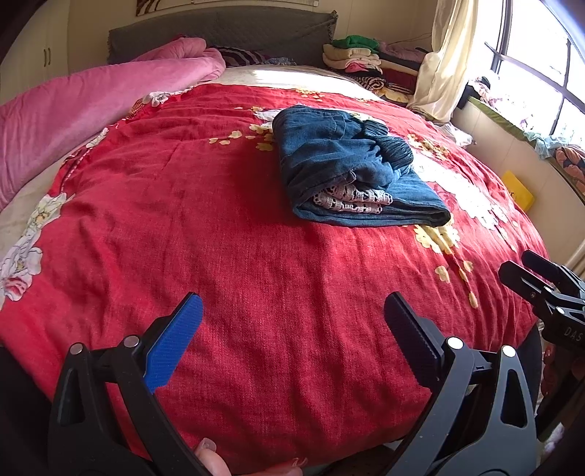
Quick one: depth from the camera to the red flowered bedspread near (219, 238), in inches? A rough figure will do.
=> ~7 inches
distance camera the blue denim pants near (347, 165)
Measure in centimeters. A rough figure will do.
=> ~16 centimeters
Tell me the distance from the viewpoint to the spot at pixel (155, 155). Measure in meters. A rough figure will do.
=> ~0.25 meters
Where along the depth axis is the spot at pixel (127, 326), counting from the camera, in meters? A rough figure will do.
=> ~0.11 meters
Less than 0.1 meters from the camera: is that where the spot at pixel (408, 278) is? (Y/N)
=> N
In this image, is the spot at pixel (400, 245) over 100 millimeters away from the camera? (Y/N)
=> Y
